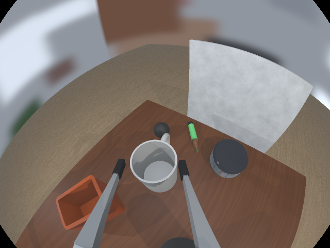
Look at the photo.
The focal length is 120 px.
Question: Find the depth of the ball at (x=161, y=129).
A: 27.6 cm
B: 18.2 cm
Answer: A: 27.6 cm

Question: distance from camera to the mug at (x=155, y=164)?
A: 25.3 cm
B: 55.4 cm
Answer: A: 25.3 cm

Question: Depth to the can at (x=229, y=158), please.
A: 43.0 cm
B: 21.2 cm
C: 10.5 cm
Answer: B: 21.2 cm

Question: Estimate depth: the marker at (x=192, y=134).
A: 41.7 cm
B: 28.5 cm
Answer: B: 28.5 cm

